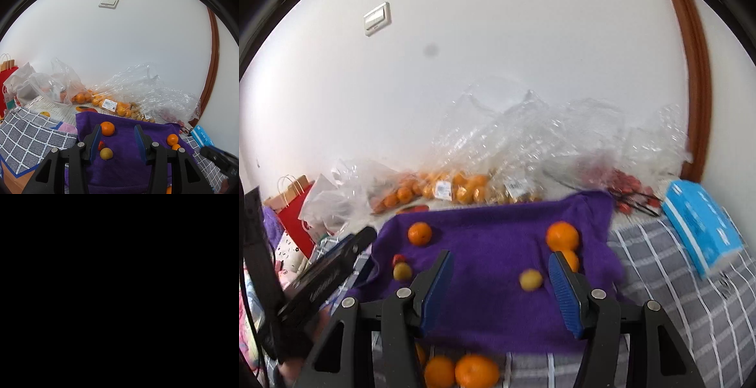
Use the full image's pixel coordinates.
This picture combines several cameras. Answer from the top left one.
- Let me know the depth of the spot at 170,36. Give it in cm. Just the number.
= 32.3
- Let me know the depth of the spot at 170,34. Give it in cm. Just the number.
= 31.8
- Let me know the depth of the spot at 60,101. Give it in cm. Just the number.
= 27.4
